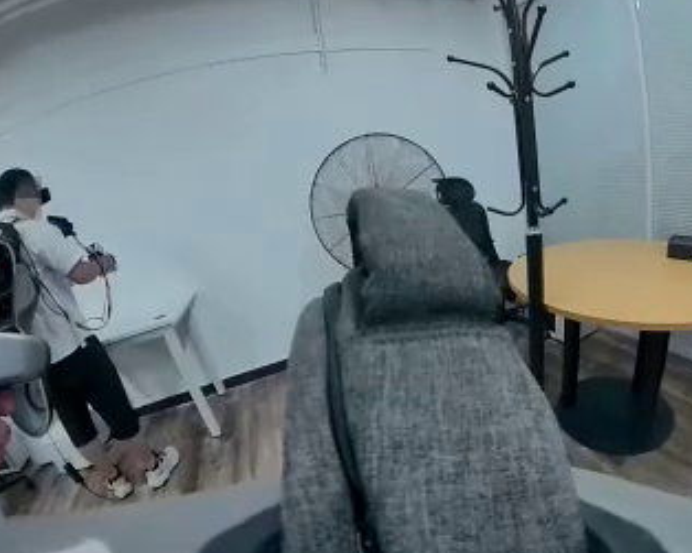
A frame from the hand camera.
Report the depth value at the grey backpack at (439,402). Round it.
6 cm.
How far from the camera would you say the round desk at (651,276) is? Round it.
81 cm.
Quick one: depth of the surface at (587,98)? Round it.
150 cm.
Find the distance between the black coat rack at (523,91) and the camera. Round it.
70 cm.
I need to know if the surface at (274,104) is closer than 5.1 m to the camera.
Yes.
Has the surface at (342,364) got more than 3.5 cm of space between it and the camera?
Yes.
